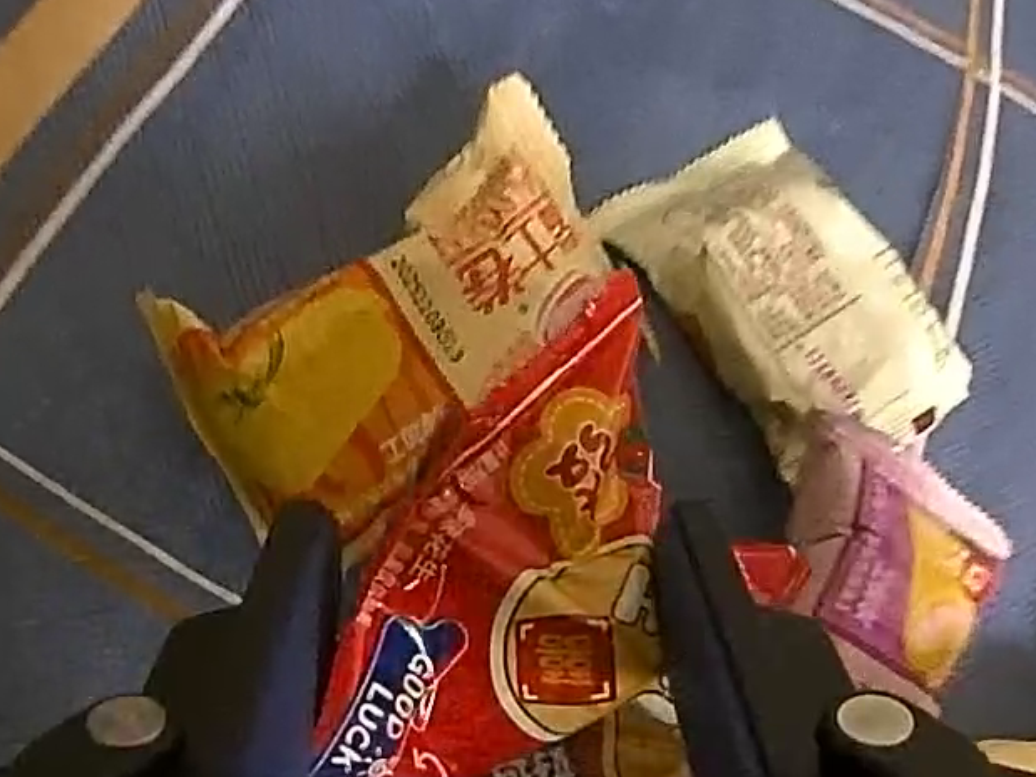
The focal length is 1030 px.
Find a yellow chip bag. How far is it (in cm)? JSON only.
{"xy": [327, 397], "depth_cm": 17.2}
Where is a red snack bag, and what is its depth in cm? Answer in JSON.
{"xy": [504, 617], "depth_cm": 11.4}
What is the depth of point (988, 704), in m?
0.204
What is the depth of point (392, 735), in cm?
10.9
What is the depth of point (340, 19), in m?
0.252
